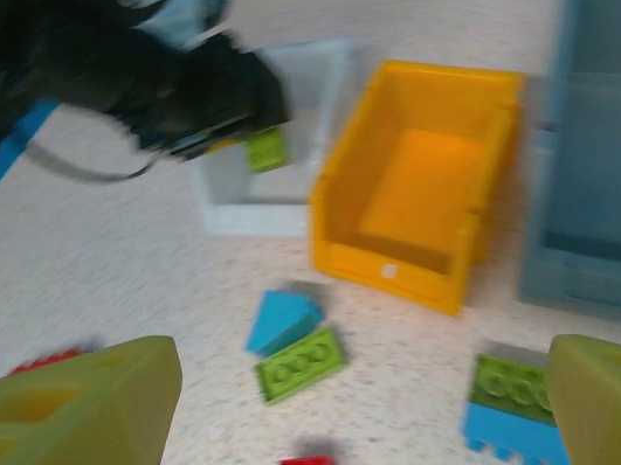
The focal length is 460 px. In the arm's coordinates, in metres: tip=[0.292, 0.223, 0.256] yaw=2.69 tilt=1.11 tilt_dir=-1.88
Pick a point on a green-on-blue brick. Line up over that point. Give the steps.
Green-on-blue brick: pixel (511, 409)
Spot straight below the gripper: below the image
Offset right in the image ≈ 0.032 m
Offset up in the image ≈ 0.028 m
Image right, in the arm's axes = (cos(yaw), sin(yaw)) = (cos(2.69), sin(2.69)) = (-0.900, 0.436)
Image up, in the arm's axes = (-sin(yaw), cos(yaw)) = (-0.436, -0.900)
Move = offset right × image right + offset up × image up = 0.032 × (-0.900, 0.436) + 0.028 × (-0.436, -0.900) = (-0.041, -0.011) m
New position = tip + move = (0.292, 0.223) + (-0.041, -0.011) = (0.251, 0.212) m
Distance to move = √((-0.041)² + (-0.011)²) = 0.042 m
Lined up already (within 0.02 m)? 0.042 ≥ 0.02, so no
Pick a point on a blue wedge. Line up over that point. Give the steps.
Blue wedge: pixel (281, 319)
Spot straight below the gripper: below the image
Offset right in the image ≈ -0.119 m
Offset up in the image ≈ 0.094 m
Image right, in the arm's axes = (cos(yaw), sin(yaw)) = (cos(2.69), sin(2.69)) = (-0.900, 0.436)
Image up, in the arm's axes = (-sin(yaw), cos(yaw)) = (-0.436, -0.900)
Move = offset right × image right + offset up × image up = -0.119 × (-0.900, 0.436) + 0.094 × (-0.436, -0.900) = (0.066, -0.136) m
New position = tip + move = (0.292, 0.223) + (0.066, -0.136) = (0.358, 0.087) m
Distance to move = √(0.066² + (-0.136)²) = 0.151 m
Lined up already (within 0.02 m)? 0.151 ≥ 0.02, so no
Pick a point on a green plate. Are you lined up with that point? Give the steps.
Green plate: pixel (297, 362)
Spot straight below the gripper: below the image
Offset right in the image ≈ -0.115 m
Offset up in the image ≈ 0.069 m
Image right, in the arm's axes = (cos(yaw), sin(yaw)) = (cos(2.69), sin(2.69)) = (-0.900, 0.436)
Image up, in the arm's axes = (-sin(yaw), cos(yaw)) = (-0.436, -0.900)
Move = offset right × image right + offset up × image up = -0.115 × (-0.900, 0.436) + 0.069 × (-0.436, -0.900) = (0.073, -0.112) m
New position = tip + move = (0.292, 0.223) + (0.073, -0.112) = (0.365, 0.111) m
Distance to move = √(0.073² + (-0.112)²) = 0.134 m
Lined up (within 0.02 m)? 0.134 ≥ 0.02, so no
